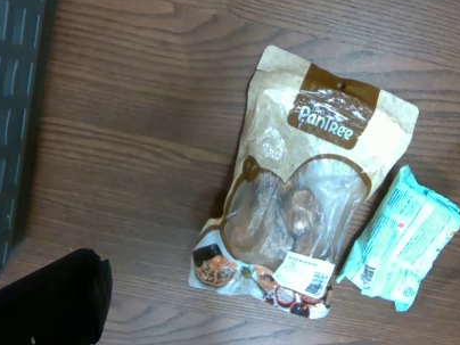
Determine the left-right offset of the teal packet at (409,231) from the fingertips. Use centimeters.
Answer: Right by 11.6 cm.
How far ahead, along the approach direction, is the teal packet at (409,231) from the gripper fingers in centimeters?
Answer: 19.8 cm.
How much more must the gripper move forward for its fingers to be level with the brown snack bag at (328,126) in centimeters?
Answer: 23.8 cm.
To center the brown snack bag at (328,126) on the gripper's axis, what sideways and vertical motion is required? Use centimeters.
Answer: Right by 4.1 cm and down by 6.4 cm.
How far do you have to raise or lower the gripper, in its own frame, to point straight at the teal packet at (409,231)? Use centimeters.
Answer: Down by 15.2 cm.
